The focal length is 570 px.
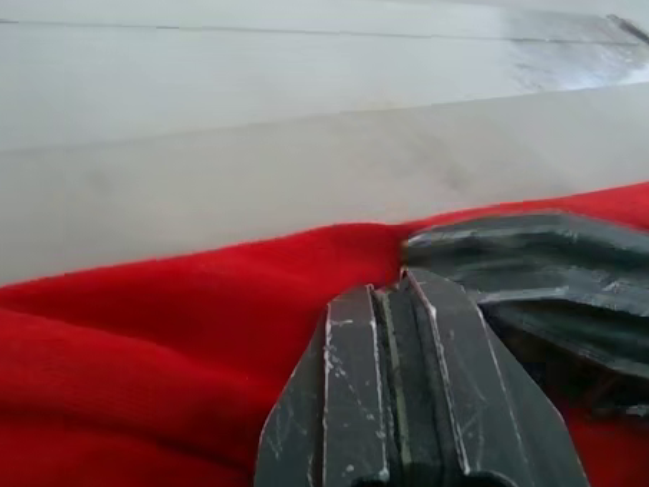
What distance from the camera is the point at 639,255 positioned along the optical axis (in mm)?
105

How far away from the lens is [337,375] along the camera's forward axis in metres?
0.066

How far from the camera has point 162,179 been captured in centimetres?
12.0

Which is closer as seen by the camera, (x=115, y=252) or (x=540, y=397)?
(x=540, y=397)

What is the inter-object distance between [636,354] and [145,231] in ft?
0.296

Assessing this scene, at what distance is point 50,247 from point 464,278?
7.1 centimetres

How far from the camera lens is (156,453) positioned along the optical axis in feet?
0.245

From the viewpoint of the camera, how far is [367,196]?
14.0cm

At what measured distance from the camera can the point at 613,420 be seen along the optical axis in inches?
4.21

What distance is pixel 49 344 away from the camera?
8.0 cm

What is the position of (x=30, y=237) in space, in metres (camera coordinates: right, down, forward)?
(-0.049, -0.001, 0.095)

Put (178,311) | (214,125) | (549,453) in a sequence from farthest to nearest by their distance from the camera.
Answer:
(214,125), (178,311), (549,453)

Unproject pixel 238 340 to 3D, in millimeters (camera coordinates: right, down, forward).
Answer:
(-14, 16, 91)

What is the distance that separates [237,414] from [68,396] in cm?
2.3

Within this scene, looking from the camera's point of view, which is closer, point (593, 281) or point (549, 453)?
point (549, 453)

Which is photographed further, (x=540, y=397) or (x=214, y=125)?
(x=214, y=125)

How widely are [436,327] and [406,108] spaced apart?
0.404 feet

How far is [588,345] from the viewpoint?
94 mm

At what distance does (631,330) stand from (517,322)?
0.020 m

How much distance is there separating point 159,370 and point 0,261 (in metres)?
0.032

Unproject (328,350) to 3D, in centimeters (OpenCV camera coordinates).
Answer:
(0.1, 1.3, 7.0)

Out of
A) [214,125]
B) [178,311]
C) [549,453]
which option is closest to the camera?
[549,453]

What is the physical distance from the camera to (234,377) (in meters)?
0.086
